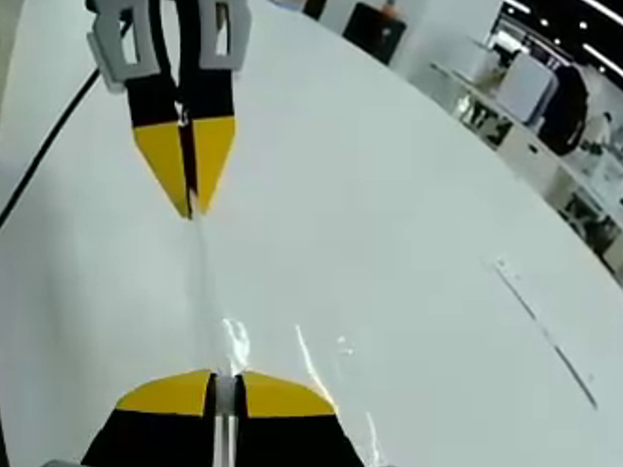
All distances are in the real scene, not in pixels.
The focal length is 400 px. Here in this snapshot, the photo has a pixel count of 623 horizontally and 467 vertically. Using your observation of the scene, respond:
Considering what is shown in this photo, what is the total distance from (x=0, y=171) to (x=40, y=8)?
55.7cm

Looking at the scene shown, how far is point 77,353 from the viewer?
0.203 metres

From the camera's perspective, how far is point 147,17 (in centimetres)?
14.7

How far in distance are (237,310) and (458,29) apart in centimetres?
297.8

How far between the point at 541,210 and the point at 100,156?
3.269 ft

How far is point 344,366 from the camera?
0.982ft

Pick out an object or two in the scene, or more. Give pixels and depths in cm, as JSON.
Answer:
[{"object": "white table", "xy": [410, 244], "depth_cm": 47.9}]

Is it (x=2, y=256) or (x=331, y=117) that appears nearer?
(x=2, y=256)

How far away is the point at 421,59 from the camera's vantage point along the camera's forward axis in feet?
8.377

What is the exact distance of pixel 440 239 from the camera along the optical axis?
530mm

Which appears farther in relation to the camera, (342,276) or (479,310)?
(479,310)

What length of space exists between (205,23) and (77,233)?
0.643 ft

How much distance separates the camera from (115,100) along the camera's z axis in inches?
16.66

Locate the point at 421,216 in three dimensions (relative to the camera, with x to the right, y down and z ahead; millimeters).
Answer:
(157, -20, 551)

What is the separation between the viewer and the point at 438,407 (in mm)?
308

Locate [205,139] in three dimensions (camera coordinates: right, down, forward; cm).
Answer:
(-5.0, -4.4, 18.0)

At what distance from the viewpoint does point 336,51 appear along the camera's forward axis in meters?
1.219
